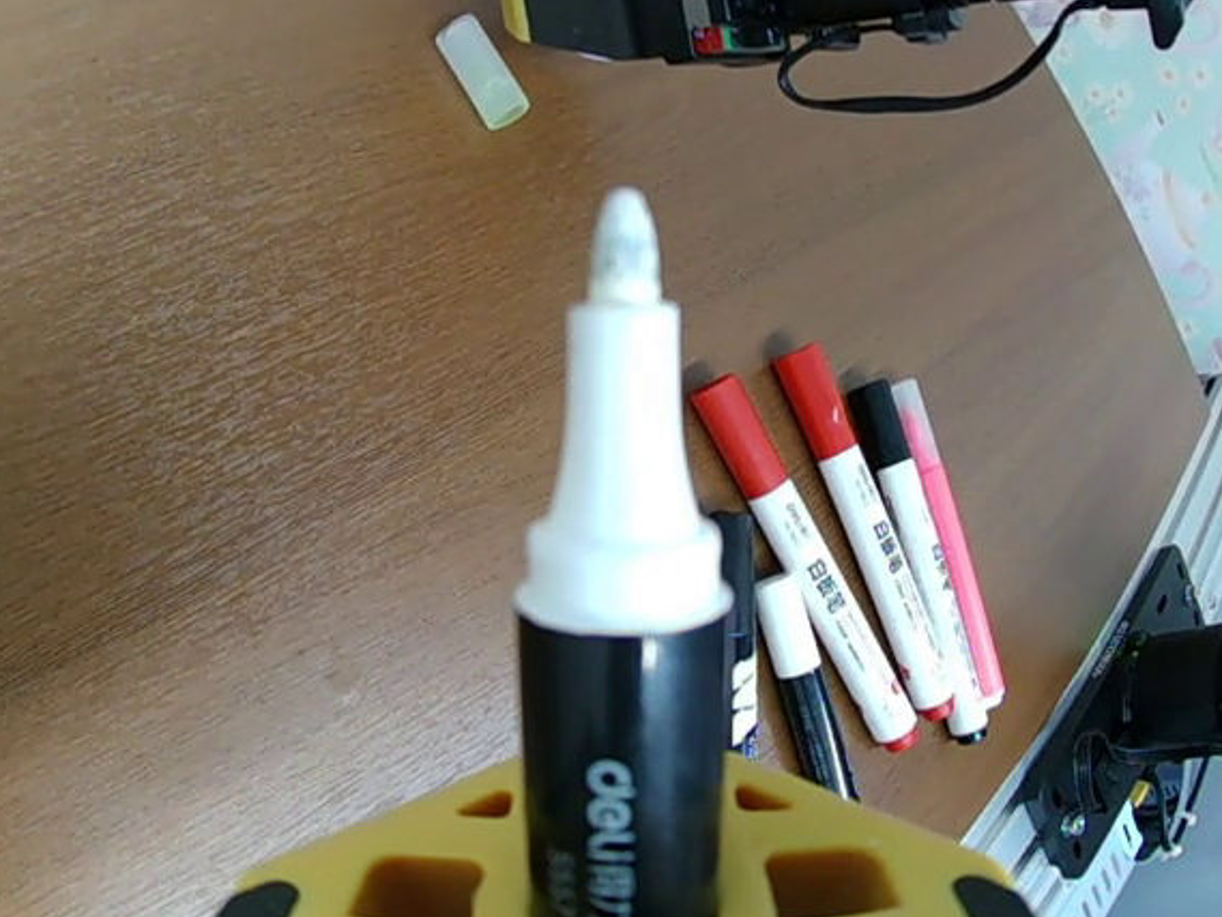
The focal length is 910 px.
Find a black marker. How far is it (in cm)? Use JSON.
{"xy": [626, 600], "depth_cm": 5.6}
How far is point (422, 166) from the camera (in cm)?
26.0
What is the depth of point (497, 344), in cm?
25.6
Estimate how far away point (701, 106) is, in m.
0.332
